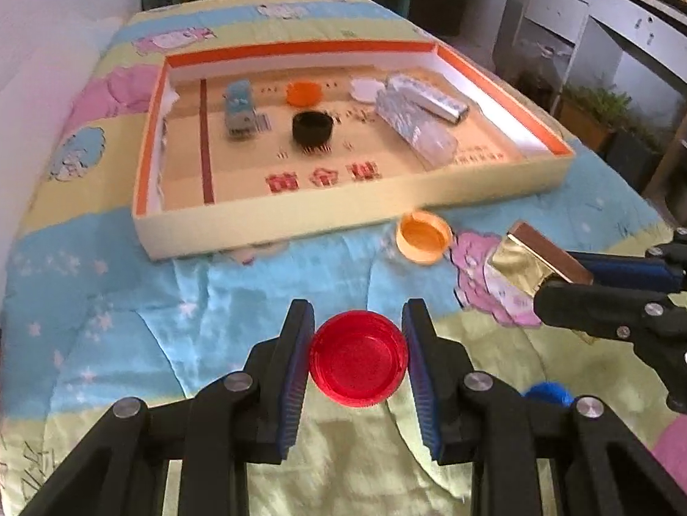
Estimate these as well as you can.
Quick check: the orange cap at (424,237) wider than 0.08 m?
No.
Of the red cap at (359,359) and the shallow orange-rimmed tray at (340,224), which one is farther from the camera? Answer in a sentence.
Comparing the shallow orange-rimmed tray at (340,224) with the red cap at (359,359), the object at greater depth is the shallow orange-rimmed tray.
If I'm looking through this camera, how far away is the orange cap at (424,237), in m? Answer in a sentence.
The orange cap at (424,237) appears at a camera distance of 0.213 m.
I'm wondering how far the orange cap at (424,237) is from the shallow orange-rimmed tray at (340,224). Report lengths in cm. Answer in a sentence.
Measured point to point, the shallow orange-rimmed tray at (340,224) and the orange cap at (424,237) are 4.8 cm apart.
